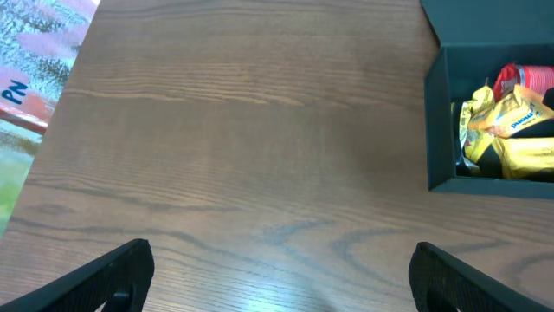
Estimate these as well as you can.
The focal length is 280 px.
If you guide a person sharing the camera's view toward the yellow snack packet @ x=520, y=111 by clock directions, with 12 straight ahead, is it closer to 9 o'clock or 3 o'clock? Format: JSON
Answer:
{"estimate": "3 o'clock"}
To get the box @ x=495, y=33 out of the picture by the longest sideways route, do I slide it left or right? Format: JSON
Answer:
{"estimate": "left"}
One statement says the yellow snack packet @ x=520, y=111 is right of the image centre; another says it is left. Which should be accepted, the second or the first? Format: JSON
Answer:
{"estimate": "the first"}
